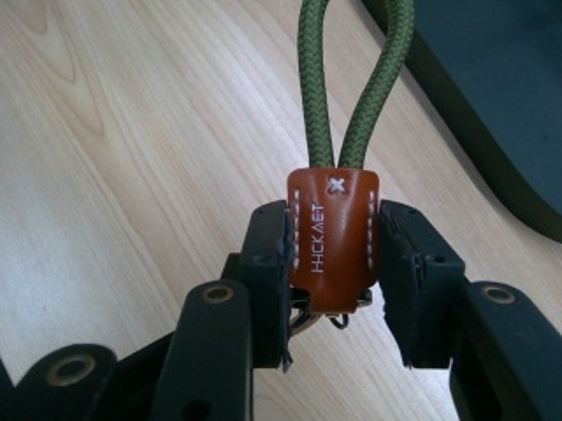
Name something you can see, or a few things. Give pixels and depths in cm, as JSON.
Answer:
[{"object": "table", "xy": [88, 158], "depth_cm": 22.6}]

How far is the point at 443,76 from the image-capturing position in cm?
21.2

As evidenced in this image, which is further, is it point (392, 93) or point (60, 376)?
point (392, 93)

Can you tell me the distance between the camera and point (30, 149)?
0.23 meters

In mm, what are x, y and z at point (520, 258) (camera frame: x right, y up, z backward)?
(140, -28, -214)

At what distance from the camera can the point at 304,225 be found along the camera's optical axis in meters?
0.09

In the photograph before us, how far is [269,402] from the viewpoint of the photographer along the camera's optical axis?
19.9 cm

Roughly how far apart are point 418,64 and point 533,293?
0.15m

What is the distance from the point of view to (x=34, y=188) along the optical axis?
22.2 cm

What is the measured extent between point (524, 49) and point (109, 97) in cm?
26.5

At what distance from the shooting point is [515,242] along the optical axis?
0.22 metres

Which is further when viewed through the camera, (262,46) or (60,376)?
(262,46)

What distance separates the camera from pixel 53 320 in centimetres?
20.7

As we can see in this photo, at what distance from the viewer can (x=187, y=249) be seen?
21.5cm

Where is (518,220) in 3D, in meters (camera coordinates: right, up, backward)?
(0.142, -0.006, -0.219)

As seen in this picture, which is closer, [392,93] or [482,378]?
[482,378]

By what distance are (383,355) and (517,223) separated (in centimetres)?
11.1

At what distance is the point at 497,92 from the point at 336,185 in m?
0.20
